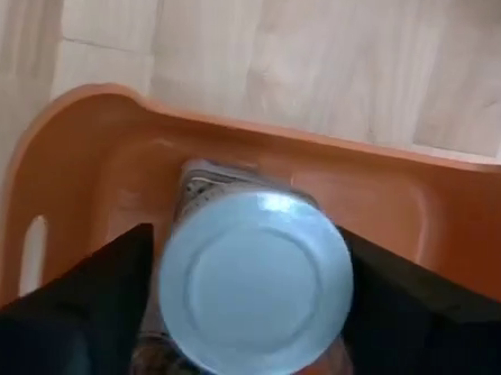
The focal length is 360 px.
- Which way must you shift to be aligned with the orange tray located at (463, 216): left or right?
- right
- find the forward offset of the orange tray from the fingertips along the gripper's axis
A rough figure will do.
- 58 millimetres
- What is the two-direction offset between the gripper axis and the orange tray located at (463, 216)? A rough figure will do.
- right 114 millimetres and down 23 millimetres
